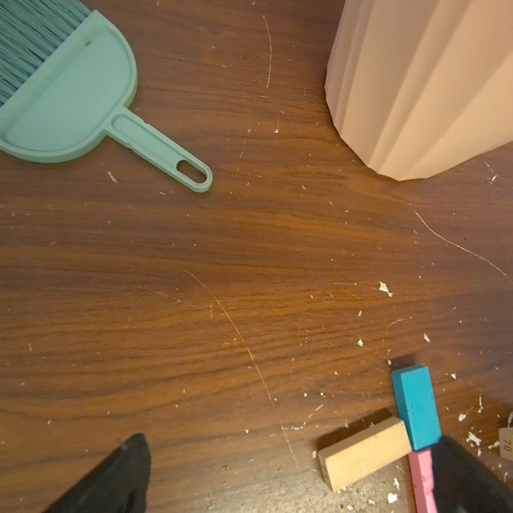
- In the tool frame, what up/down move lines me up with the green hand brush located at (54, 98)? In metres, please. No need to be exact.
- The up/down move of the end effector in its own frame that lines it up with the green hand brush located at (54, 98) is 0.10 metres up.
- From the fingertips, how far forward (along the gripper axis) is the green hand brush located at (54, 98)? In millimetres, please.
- About 170 millimetres.
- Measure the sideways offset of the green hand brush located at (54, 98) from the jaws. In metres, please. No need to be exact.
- 0.16 metres left to line up with the green hand brush located at (54, 98).
